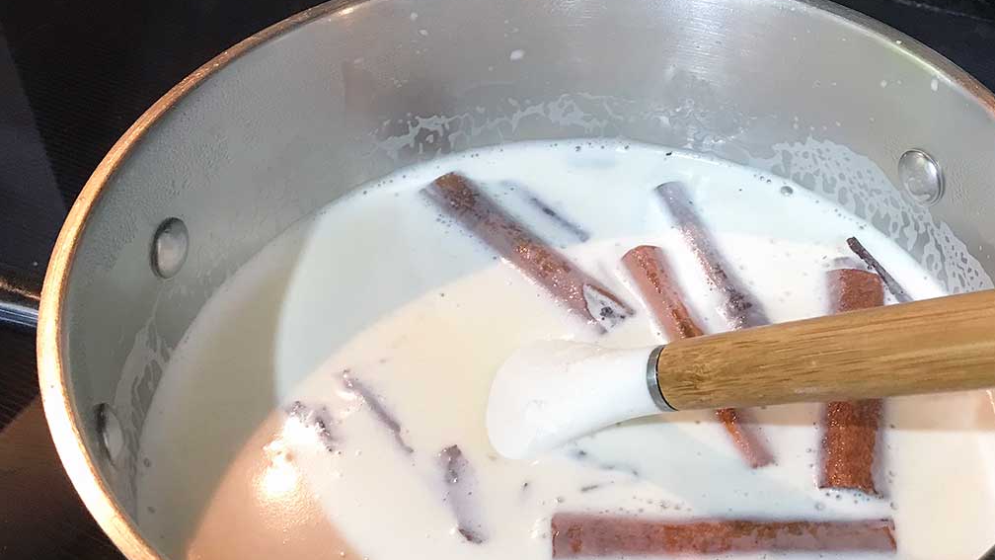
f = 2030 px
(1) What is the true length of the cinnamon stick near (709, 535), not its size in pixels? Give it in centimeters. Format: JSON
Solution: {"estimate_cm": 8.8}
